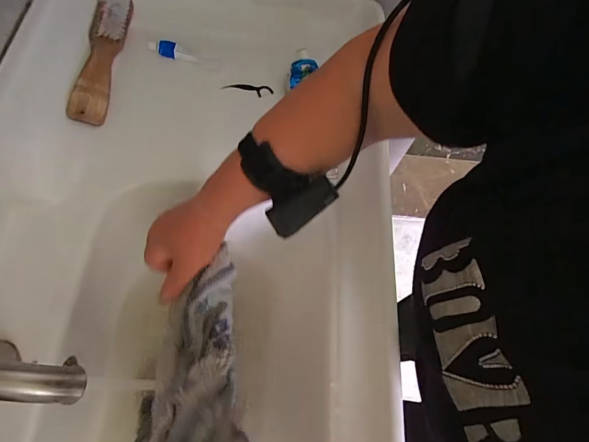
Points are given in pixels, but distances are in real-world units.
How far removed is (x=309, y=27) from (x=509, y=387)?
50.2cm

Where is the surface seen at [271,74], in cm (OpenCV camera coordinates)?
(-3.4, -20.9, 51.5)

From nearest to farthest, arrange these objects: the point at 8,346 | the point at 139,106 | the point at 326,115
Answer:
the point at 326,115, the point at 8,346, the point at 139,106

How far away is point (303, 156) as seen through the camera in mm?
332

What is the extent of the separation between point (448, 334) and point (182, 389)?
235mm

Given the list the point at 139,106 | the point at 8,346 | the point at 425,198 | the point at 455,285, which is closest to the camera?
the point at 455,285

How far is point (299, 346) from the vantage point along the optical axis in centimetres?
50.4

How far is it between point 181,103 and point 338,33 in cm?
25.2

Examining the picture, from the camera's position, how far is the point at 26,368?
267 mm

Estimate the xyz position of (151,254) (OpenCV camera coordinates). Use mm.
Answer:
(-156, 36, 386)

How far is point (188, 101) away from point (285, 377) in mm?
407

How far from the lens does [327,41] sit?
53.5 cm

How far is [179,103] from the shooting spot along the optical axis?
0.514m

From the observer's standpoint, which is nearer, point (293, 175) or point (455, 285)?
point (455, 285)

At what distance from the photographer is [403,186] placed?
1215 millimetres

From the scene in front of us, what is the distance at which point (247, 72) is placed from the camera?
0.518m

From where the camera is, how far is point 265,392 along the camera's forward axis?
46.8 cm

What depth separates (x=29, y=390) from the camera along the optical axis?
0.861ft

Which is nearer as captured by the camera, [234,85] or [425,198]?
[234,85]

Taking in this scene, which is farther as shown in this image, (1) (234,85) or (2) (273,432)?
(1) (234,85)

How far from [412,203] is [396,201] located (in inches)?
1.91

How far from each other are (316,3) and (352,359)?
50.9 centimetres

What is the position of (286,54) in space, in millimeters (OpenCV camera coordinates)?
(-12, -237, 518)
